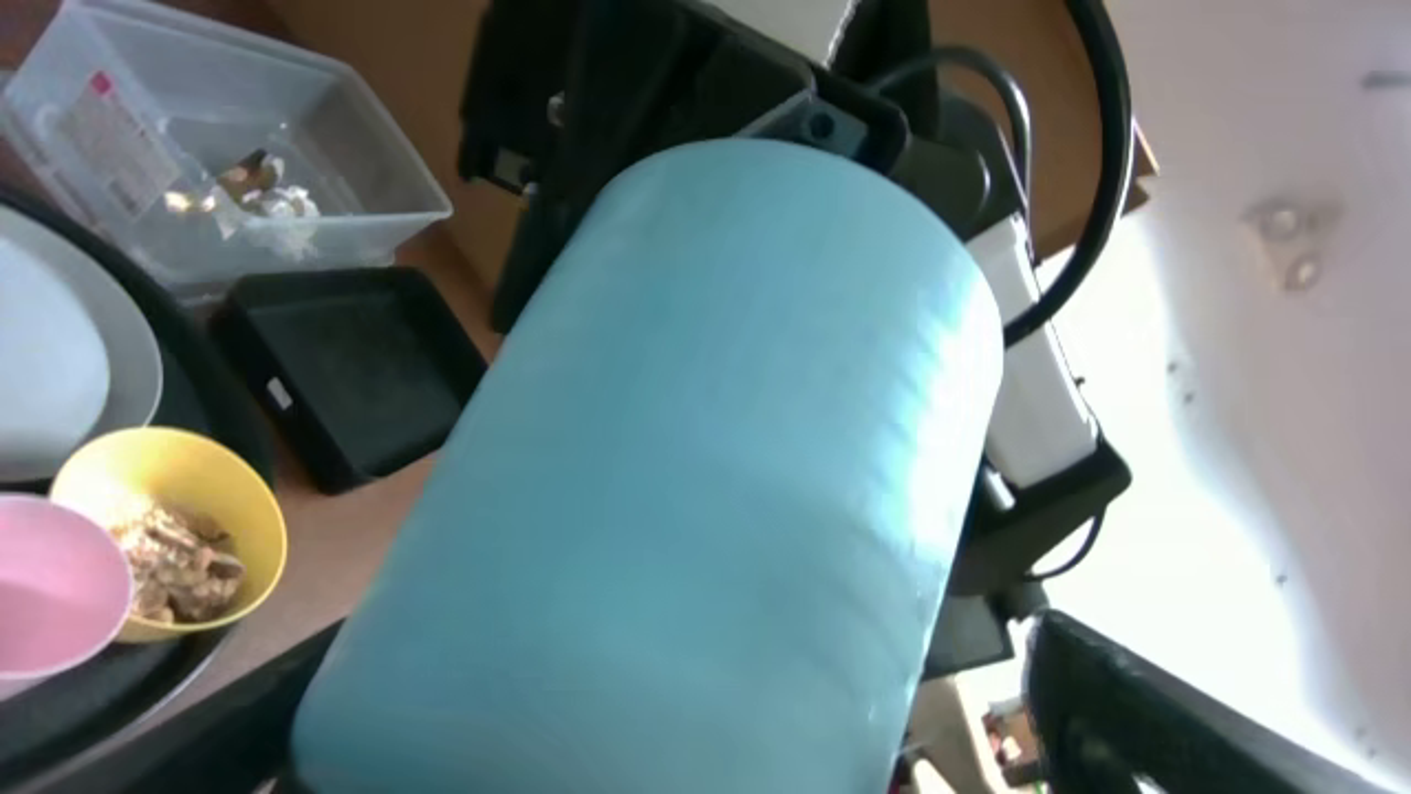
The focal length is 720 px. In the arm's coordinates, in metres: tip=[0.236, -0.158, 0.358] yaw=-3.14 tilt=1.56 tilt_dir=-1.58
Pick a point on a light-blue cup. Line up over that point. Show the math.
Light-blue cup: pixel (664, 486)
Where the gripper would land: below the picture
Gap right in the picture ≈ -0.027 m
Gap up in the picture ≈ -0.008 m (measured in the arm's xy plane; from this camera angle, the point appears above the landing spot)
Picture right, in the arm's axes = (cos(yaw), sin(yaw)) = (cos(-3.14), sin(-3.14)) = (-1.000, -0.002)
Picture up, in the arm's axes = (-sin(yaw), cos(yaw)) = (0.002, -1.000)
Move = gap right * picture right + gap up * picture up = -0.027 * (-1.000, -0.002) + (-0.008) * (0.002, -1.000) = (0.027, 0.008) m
Goal = tip + move = (0.236, -0.158) + (0.027, 0.008) = (0.263, -0.150) m
Distance to move = sqrt(0.027^2 + 0.008^2) = 0.028 m
Lined up before moving (within 0.02 m)? 0.028 >= 0.02, so no
